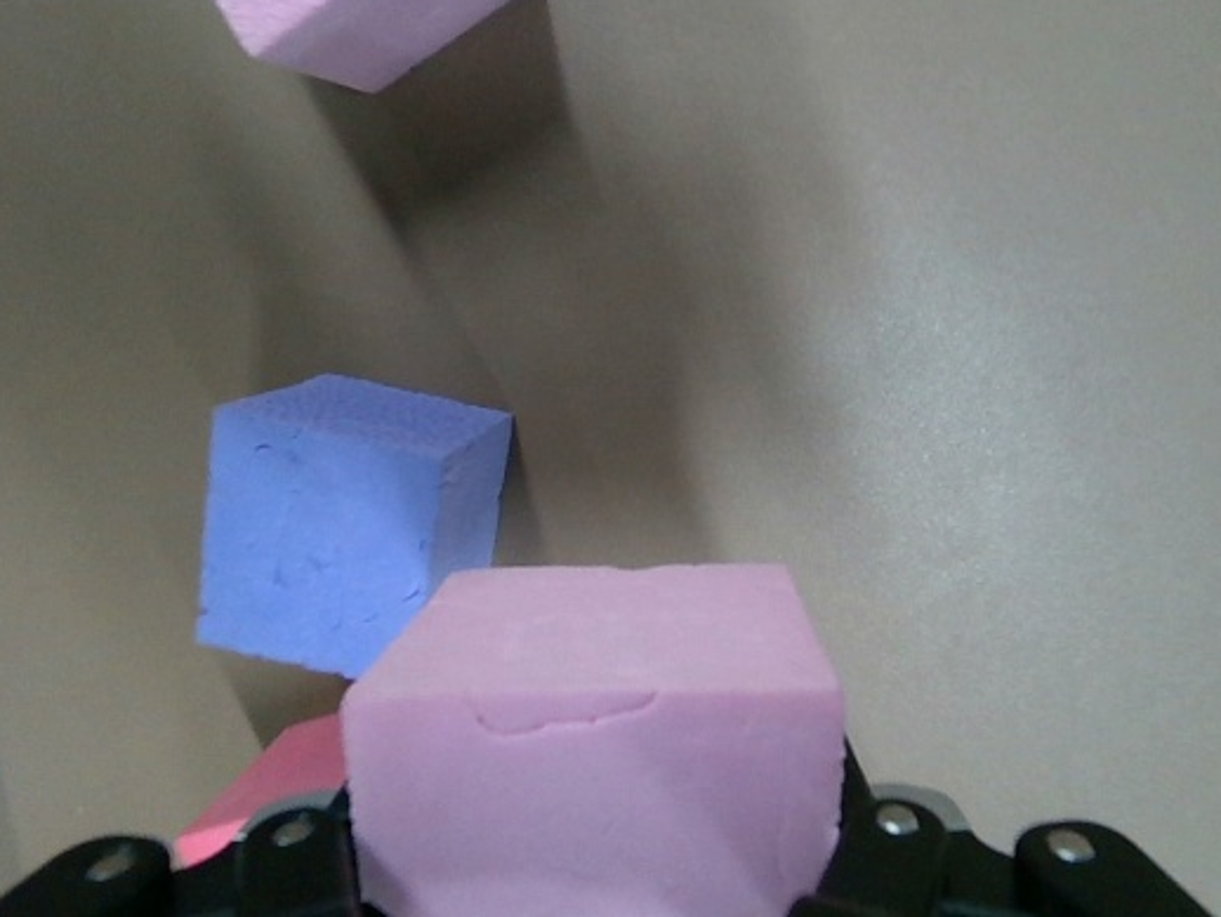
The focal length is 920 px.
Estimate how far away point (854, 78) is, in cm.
24.5
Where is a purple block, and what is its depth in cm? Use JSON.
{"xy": [345, 519], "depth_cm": 21.5}
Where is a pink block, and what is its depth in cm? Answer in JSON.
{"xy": [592, 767], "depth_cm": 10.7}
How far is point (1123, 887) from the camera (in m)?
0.10
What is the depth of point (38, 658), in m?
0.30
